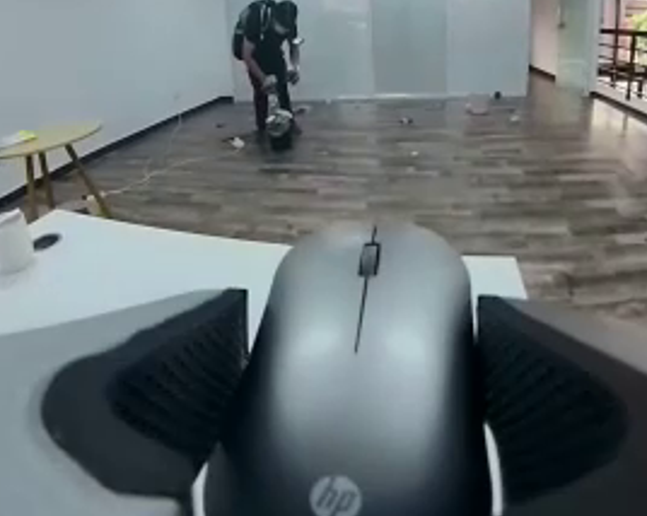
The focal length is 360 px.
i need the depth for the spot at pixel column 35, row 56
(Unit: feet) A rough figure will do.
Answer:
About 7 feet
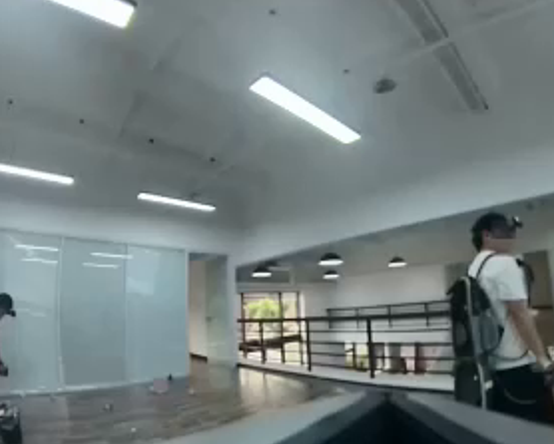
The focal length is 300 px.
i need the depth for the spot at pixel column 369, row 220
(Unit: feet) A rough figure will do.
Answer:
About 13 feet
